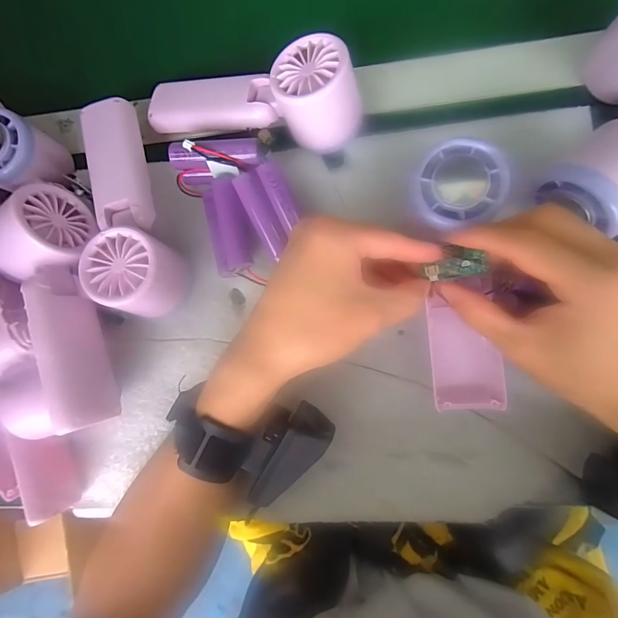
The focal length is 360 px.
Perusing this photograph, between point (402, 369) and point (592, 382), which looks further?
point (402, 369)

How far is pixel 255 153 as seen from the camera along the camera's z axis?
0.828 feet

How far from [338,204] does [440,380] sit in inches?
5.74

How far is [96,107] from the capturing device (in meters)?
0.271

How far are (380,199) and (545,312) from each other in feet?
0.439

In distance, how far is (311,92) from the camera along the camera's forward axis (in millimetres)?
234

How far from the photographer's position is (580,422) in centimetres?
23.2

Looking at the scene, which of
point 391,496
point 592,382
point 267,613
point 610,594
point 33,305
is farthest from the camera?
point 267,613

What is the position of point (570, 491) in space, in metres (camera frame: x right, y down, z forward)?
(0.166, 0.116, 0.230)

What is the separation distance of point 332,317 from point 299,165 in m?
0.150

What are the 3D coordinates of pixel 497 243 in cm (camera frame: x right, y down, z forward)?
(9.9, -3.4, 19.0)

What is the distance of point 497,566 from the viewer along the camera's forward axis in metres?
0.313

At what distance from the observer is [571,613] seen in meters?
0.301

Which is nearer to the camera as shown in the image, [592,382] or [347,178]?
[592,382]

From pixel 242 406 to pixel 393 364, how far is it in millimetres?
120

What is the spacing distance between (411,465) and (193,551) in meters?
0.155

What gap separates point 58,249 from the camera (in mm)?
244

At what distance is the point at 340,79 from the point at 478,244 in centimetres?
13.7

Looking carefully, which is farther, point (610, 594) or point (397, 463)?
point (610, 594)

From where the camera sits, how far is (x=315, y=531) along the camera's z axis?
0.366m

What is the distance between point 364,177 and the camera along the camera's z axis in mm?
276

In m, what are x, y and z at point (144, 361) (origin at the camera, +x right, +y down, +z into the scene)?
(-0.127, 0.041, 0.279)

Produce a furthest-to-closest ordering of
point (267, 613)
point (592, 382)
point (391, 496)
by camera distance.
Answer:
point (267, 613) → point (391, 496) → point (592, 382)
